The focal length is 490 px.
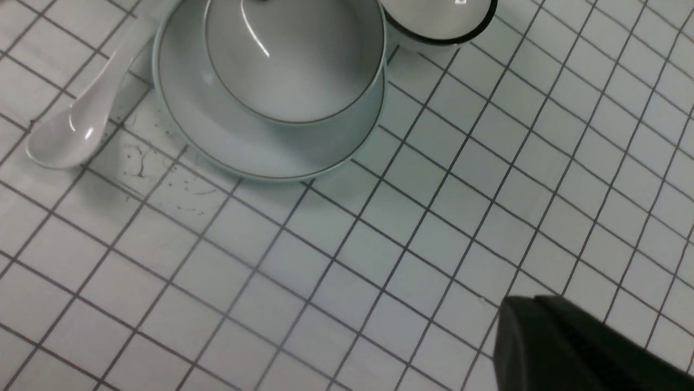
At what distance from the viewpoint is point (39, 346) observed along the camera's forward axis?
340 mm

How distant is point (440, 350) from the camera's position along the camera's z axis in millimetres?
416

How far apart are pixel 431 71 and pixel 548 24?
0.478 ft

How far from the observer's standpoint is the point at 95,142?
356 millimetres

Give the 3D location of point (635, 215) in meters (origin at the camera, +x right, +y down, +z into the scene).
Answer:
(0.278, 0.010, 0.492)

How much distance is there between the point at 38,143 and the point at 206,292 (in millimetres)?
157

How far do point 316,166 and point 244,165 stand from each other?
5.7 cm

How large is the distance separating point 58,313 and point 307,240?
183 millimetres

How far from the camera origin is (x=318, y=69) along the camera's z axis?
0.387 m

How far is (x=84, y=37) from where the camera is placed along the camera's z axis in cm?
38.0

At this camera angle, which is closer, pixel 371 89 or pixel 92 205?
pixel 92 205

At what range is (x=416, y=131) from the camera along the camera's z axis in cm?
44.5

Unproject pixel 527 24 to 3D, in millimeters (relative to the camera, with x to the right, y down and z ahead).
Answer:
(172, -182, 497)

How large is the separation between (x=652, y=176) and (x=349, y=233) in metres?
0.326

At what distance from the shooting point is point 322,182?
41.3cm

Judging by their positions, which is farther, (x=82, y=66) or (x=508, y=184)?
(x=508, y=184)

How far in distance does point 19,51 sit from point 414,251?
0.344m

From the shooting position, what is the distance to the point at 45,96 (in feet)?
1.205

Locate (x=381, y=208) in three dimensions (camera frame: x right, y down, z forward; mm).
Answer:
(22, 3, 423)

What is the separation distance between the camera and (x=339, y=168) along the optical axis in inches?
16.51
